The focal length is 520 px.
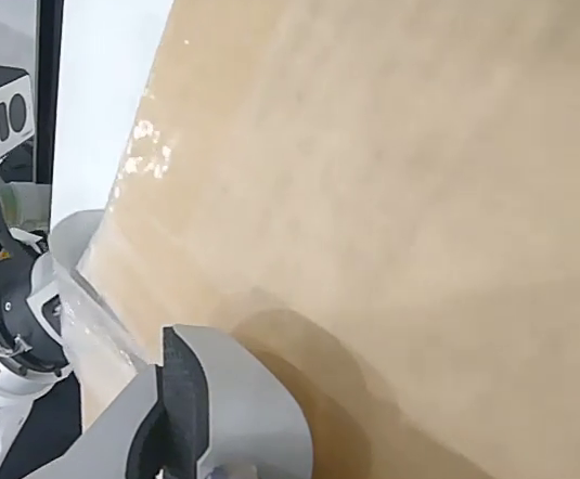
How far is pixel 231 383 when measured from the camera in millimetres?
93

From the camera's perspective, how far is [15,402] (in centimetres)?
28.9

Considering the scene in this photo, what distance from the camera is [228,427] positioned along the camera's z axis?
0.086 m

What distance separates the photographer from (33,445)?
70.8 centimetres

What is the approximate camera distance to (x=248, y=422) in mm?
88
